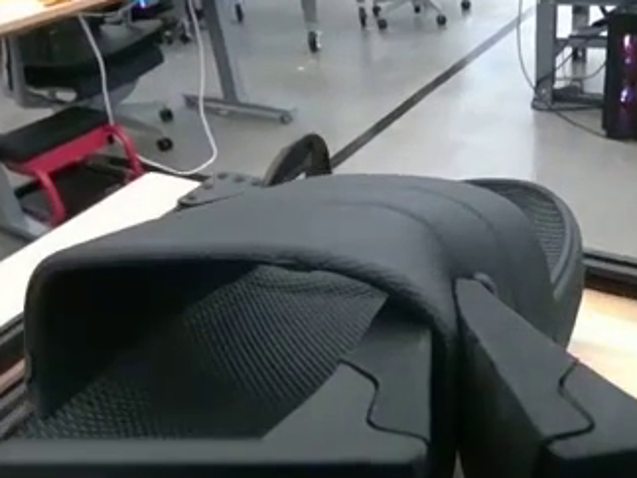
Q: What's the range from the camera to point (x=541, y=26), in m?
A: 2.550 m
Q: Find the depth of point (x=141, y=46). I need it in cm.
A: 272.8 cm
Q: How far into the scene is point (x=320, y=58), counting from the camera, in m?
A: 3.674 m
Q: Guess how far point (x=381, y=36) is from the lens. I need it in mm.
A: 3847 mm
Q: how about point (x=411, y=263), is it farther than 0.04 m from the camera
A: yes
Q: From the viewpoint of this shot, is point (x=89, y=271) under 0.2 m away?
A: yes
